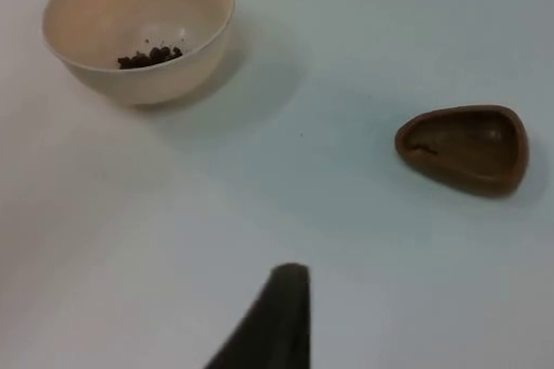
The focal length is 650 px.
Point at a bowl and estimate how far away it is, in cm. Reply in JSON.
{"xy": [130, 3], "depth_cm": 56.2}
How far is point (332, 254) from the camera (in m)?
0.433
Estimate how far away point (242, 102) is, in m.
0.527
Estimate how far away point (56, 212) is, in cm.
46.1
